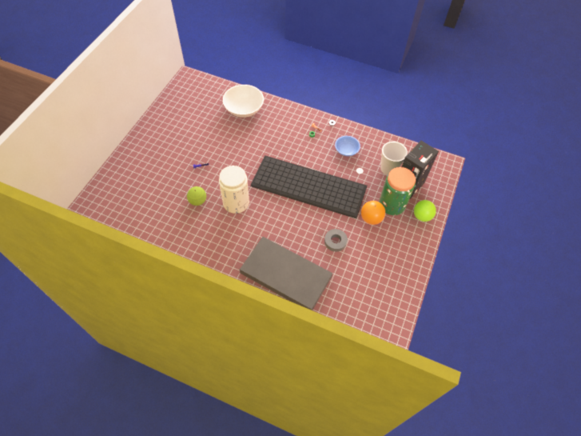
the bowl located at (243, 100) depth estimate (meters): 1.75
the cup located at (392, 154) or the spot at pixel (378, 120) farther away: spot at pixel (378, 120)
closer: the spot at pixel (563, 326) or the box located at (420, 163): box located at (420, 163)
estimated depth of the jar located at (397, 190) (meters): 1.40
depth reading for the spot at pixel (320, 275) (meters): 1.37
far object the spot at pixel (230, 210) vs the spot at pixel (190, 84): spot at pixel (190, 84)
